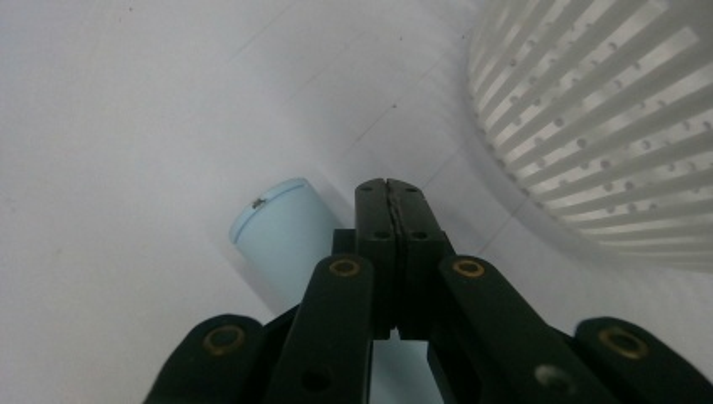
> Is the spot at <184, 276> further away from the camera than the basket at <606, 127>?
yes
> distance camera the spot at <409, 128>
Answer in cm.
14 cm
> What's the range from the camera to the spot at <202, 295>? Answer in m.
0.13 m
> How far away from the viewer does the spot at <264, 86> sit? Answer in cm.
14 cm
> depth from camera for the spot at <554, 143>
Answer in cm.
10 cm
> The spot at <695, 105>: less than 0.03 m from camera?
no
